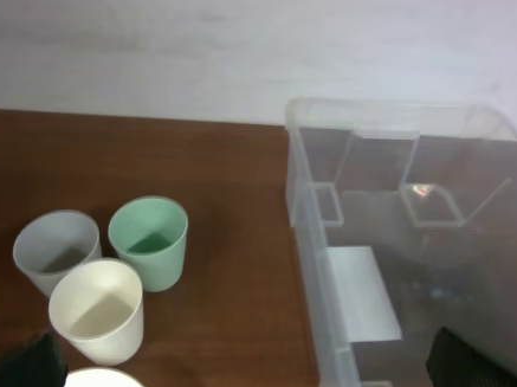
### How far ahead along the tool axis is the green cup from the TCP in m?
Around 0.303 m forward.

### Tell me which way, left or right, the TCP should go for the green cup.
left

